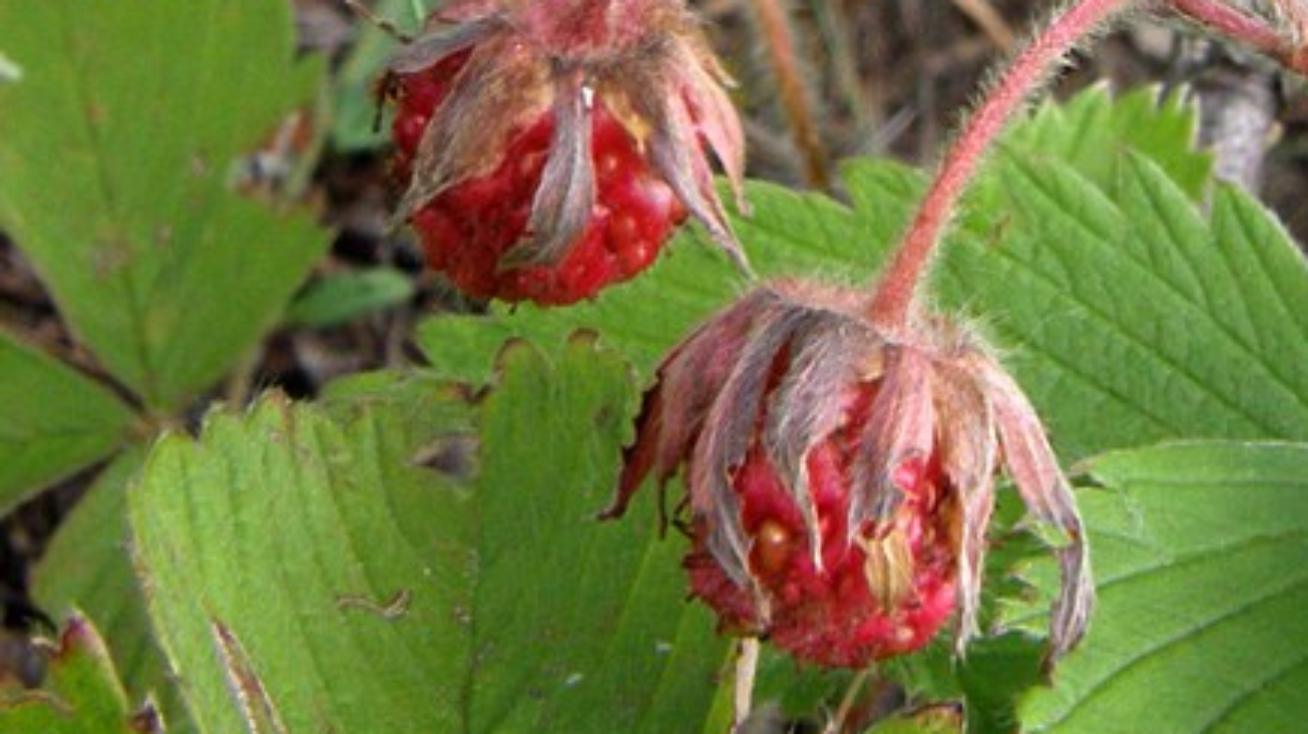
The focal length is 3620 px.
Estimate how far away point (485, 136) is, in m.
0.145
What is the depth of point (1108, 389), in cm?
15.3
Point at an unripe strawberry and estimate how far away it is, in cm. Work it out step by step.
Pixel: (846, 470)
Opposite edges: (654, 386), (1086, 585)
Apparent span = sqrt((1086 - 654)**2 + (585 - 386)**2) = 476 px
True span ~ 1.8 cm
Depth = focal length * true span / apparent span = 3620 * 1.8 / 476 = 13.7 cm
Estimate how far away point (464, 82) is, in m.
0.146
